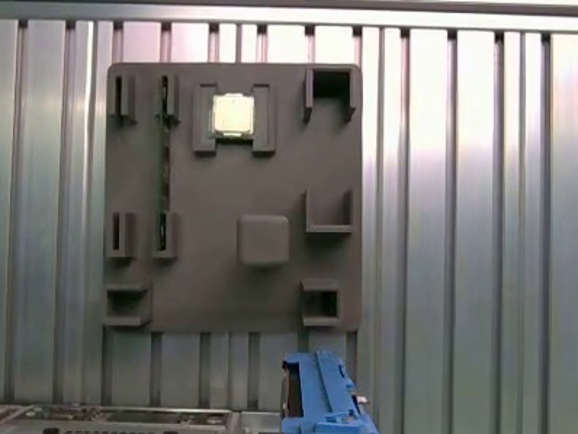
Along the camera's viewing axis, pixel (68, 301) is 46.3 centimetres out.
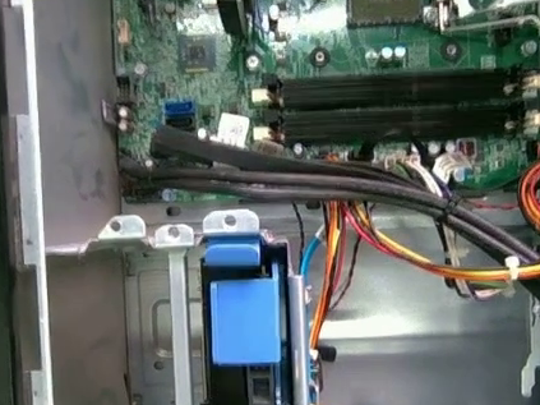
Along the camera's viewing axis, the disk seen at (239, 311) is 15.5 centimetres out.
